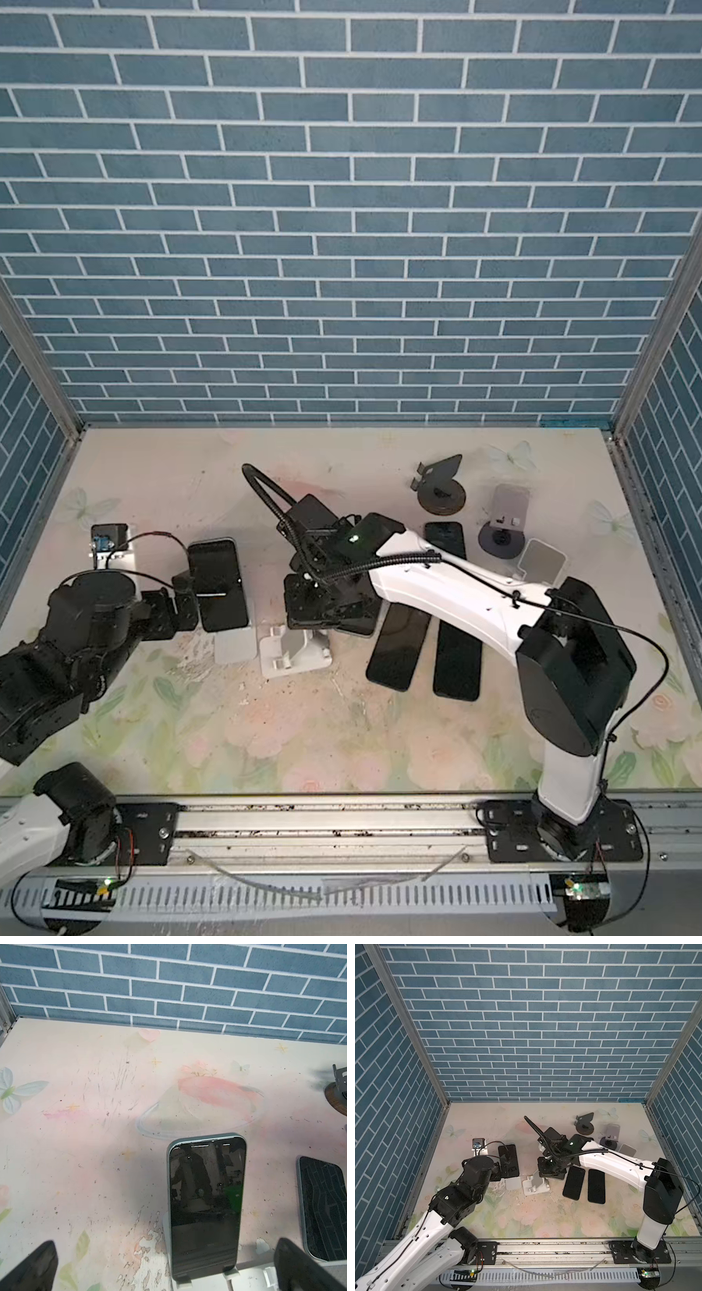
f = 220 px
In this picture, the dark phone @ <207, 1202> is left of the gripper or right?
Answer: Right, I think.
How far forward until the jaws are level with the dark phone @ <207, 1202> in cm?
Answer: Looks like 8.8 centimetres.
